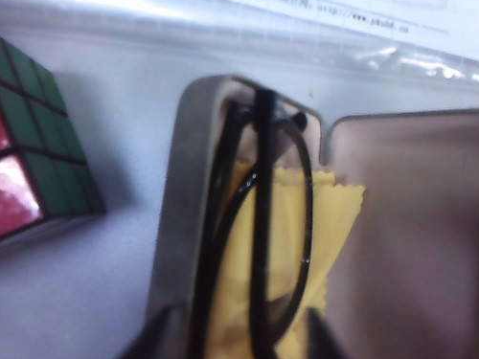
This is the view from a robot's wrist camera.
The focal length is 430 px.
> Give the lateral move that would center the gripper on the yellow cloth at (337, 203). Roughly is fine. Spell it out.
right by one inch
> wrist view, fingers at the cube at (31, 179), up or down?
up
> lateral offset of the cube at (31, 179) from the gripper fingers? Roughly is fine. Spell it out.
left by two inches
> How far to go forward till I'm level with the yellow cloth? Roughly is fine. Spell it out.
two inches
